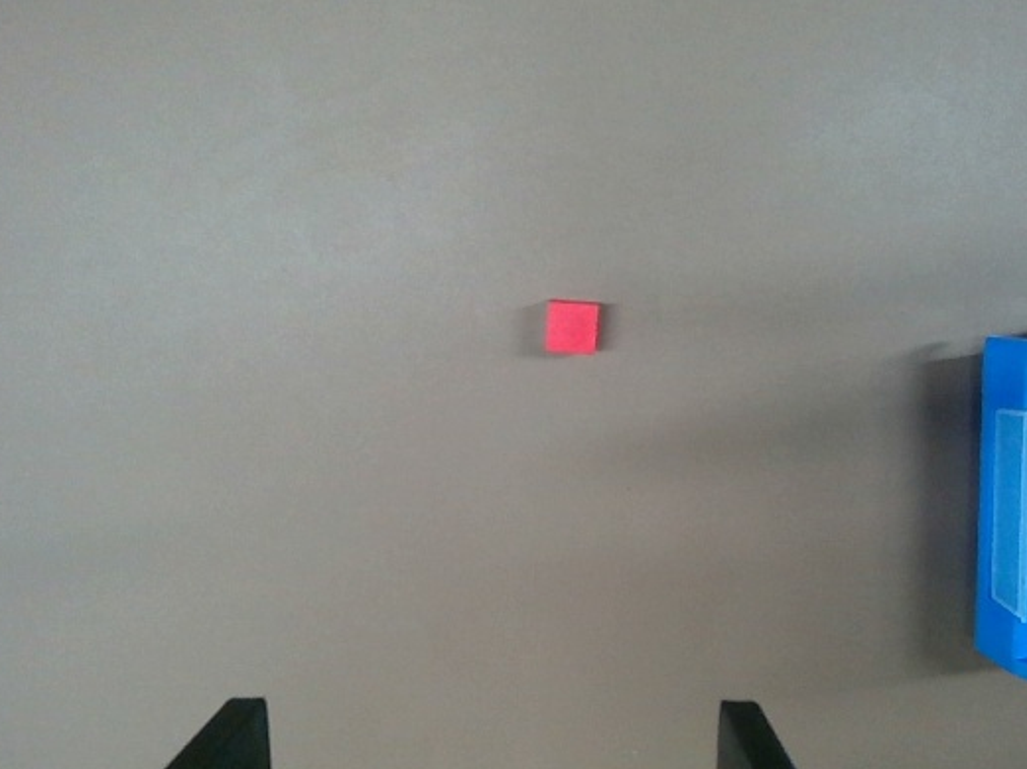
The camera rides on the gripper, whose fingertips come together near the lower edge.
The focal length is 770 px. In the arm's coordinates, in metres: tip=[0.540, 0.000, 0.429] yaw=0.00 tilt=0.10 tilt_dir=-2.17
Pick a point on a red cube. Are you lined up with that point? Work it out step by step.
Red cube: at (570, 320)
Where the gripper would land: (563, 447)
Gap right in the picture ~ 0.008 m
Gap up in the picture ~ 0.096 m
Picture right, in the arm's axes = (cos(yaw), sin(yaw)) = (cos(0.00), sin(0.00)) = (1.000, 0.000)
Picture up, in the arm's axes = (-sin(yaw), cos(yaw)) = (0.000, 1.000)
Move = gap right * picture right + gap up * picture up = 0.008 * (1.000, 0.000) + 0.096 * (0.000, 1.000) = (0.008, 0.096) m
New position = tip + move = (0.540, 0.000) + (0.008, 0.096) = (0.548, 0.096) m
Length of the move = sqrt(0.008**2 + 0.096**2) = 0.096 m
Lined up (within 0.02 m)? 0.096 >= 0.02, so no
